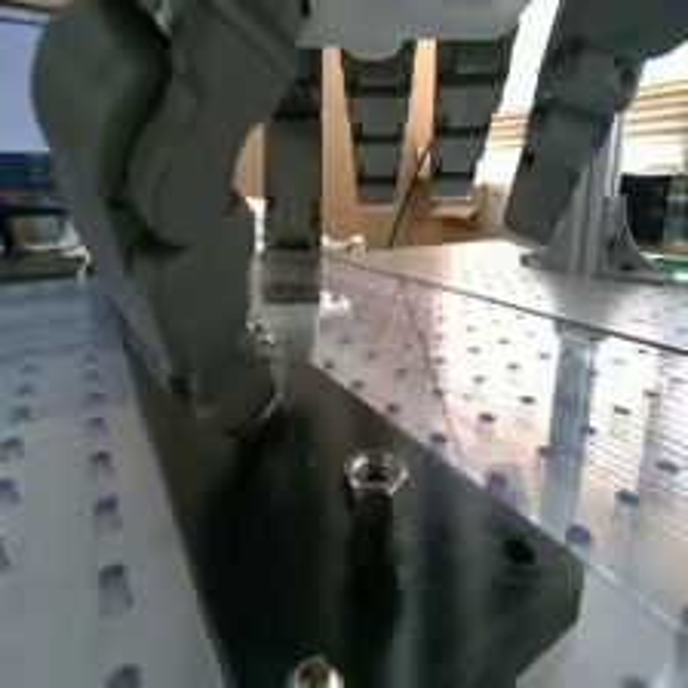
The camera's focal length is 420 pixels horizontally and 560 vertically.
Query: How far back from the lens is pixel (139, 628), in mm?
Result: 82
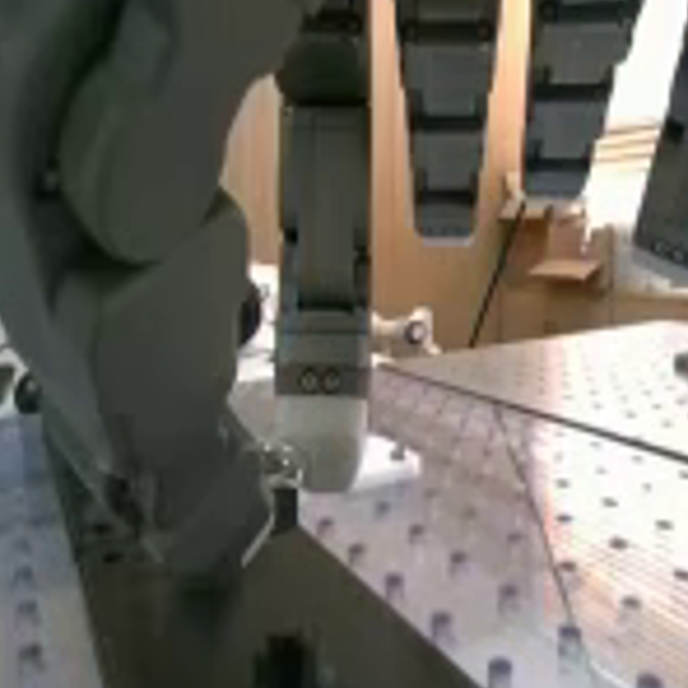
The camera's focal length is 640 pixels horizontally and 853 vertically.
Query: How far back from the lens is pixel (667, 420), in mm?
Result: 343
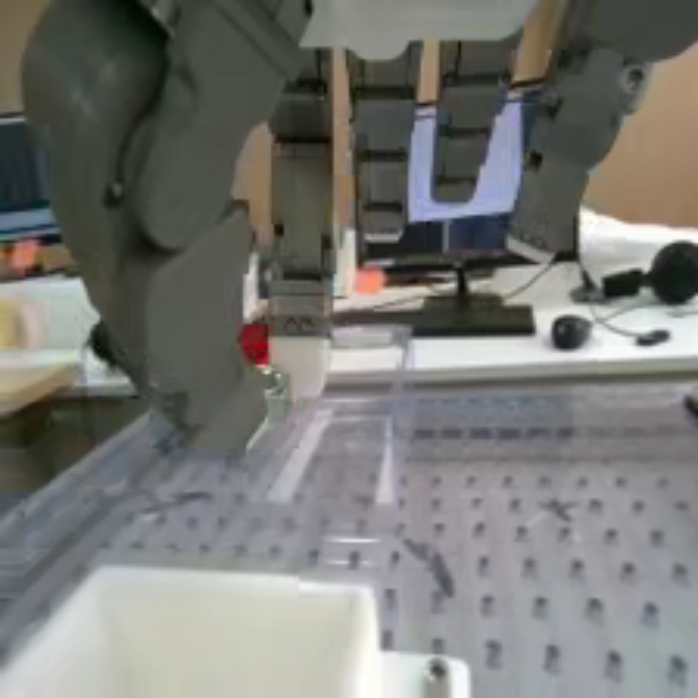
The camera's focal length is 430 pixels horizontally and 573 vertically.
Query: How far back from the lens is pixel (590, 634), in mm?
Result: 195
